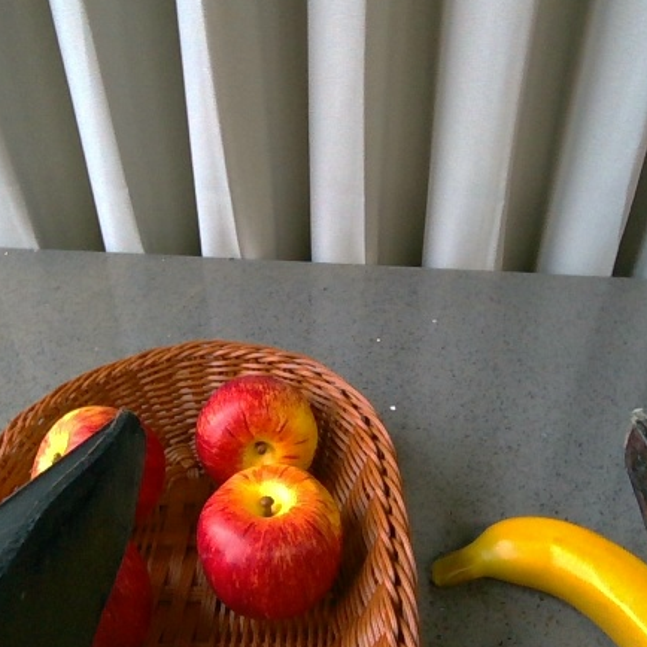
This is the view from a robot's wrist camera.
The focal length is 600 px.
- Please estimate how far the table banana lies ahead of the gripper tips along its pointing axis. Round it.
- 0.14 metres
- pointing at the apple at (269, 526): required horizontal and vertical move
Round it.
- 0.03 metres left; 0.15 metres down
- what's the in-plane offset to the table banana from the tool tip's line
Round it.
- 0.12 metres right; 0.21 metres down
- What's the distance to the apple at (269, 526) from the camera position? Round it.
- 0.27 metres
